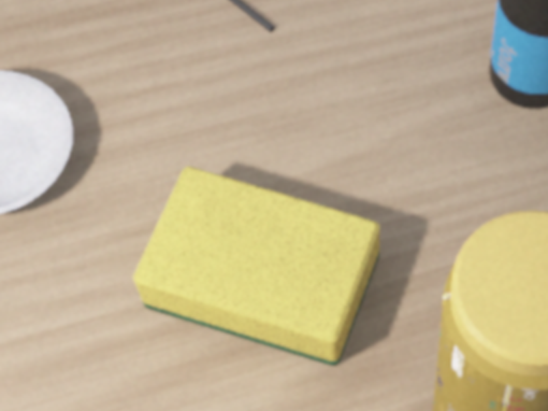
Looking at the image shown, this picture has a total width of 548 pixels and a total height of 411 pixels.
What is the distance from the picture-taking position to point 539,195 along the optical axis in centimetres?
67.8

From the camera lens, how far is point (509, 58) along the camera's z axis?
0.67m

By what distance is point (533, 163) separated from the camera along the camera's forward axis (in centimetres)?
68.7

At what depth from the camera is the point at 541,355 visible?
0.48 metres

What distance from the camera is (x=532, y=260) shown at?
49.8 cm
